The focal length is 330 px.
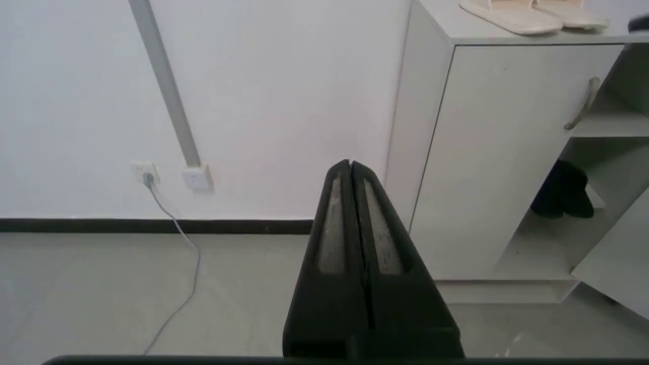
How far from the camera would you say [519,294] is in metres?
0.892

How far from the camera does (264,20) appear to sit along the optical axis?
0.643m

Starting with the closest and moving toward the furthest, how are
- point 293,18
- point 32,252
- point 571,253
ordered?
point 293,18 < point 571,253 < point 32,252

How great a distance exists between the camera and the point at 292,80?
0.719 metres

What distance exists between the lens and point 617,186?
2.170ft

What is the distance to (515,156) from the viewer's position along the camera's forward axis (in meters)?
0.545

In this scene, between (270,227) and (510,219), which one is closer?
(510,219)

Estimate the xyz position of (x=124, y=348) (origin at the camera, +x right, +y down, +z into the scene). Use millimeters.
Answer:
(-476, 387, 794)

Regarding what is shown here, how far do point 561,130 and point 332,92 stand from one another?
43.5 cm

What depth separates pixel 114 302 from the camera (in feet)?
2.886

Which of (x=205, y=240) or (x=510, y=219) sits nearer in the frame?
(x=510, y=219)

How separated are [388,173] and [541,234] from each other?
44.8 centimetres

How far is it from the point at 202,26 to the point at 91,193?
602 mm

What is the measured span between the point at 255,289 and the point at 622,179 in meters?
0.872

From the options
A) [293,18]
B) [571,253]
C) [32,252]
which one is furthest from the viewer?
[32,252]

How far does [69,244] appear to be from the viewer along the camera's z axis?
3.293ft

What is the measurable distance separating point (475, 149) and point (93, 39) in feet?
2.478

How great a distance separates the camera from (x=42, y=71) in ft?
2.313

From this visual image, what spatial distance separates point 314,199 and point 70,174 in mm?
663

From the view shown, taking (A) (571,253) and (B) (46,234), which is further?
(B) (46,234)

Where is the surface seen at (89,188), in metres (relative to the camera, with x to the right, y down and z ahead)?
(-0.648, 0.001, 0.921)

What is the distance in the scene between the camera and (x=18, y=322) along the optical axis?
843 millimetres

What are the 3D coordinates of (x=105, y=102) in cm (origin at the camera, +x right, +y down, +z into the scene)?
(-49.2, -19.3, 75.3)
